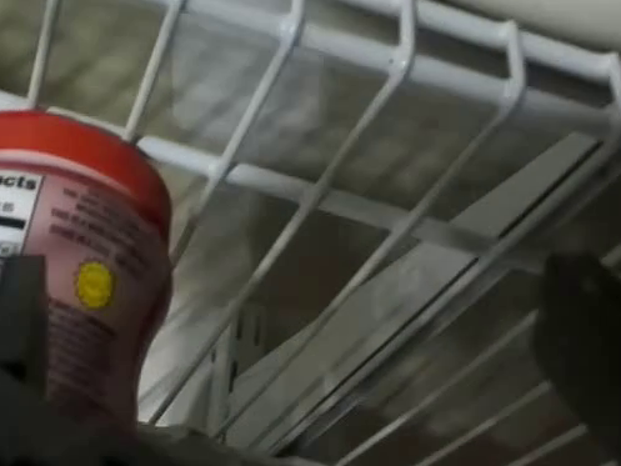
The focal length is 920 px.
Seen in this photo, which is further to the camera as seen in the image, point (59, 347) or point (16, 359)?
point (59, 347)

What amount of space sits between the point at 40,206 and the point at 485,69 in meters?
0.104

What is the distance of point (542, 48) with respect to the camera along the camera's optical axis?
219 mm

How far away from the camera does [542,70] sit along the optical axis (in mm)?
220

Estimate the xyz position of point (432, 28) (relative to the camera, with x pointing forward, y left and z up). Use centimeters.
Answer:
(21.2, -2.7, 4.6)

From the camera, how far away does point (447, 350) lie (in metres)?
0.314

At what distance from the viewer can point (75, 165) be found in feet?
0.679

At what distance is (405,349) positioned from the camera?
316 mm

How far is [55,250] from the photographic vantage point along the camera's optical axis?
19.2 cm

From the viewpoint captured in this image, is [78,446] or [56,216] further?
[56,216]

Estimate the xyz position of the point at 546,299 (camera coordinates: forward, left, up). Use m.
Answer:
(0.171, -0.039, -0.011)

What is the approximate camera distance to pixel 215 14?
0.627 ft

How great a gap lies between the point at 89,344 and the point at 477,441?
20.5 centimetres

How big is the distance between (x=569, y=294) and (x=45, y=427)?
3.79 inches

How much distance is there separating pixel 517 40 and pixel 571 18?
0.587 ft

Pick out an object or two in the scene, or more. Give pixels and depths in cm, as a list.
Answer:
- red bottle (36, 216): 19.4 cm

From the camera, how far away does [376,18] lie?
0.209 metres

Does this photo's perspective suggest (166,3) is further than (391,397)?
No
